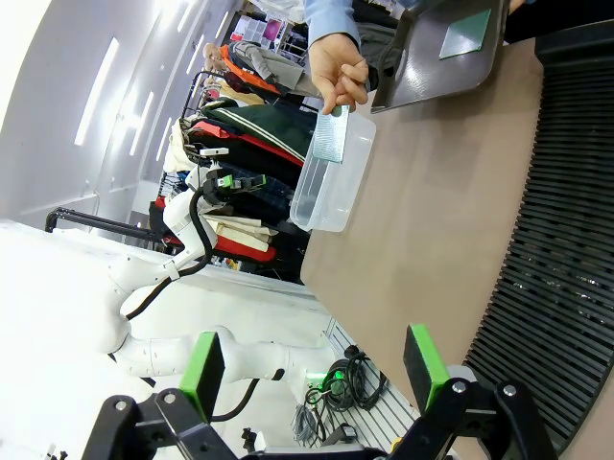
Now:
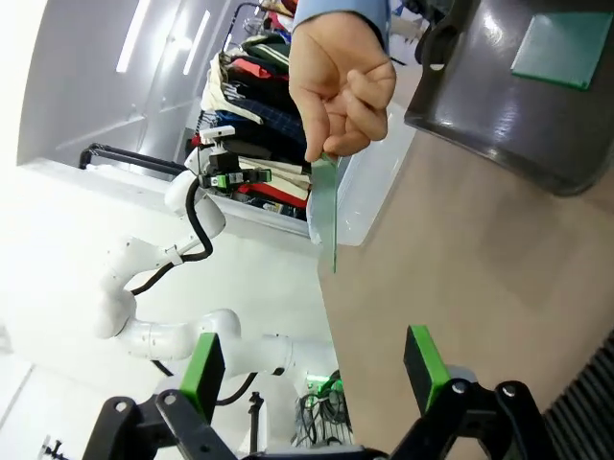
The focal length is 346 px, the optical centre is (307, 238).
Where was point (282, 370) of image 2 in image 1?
[282, 372]
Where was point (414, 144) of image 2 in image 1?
[376, 143]
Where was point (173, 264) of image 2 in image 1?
[170, 280]
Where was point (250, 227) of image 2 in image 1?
[216, 282]
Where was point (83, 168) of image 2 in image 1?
[50, 231]
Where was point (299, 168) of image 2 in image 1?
[259, 221]
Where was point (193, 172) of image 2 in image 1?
[192, 188]
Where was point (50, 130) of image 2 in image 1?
[16, 193]
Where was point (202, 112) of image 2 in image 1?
[165, 175]
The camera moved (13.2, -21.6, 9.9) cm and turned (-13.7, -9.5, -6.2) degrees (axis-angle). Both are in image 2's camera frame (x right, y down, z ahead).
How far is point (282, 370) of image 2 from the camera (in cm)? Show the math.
Same point in image 1: (282, 372)
Lens distortion: too large to triangulate
Estimated depth: about 90.2 cm
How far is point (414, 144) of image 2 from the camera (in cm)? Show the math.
Same point in image 1: (376, 143)
Lens distortion: too large to triangulate
Estimated depth: about 59.7 cm
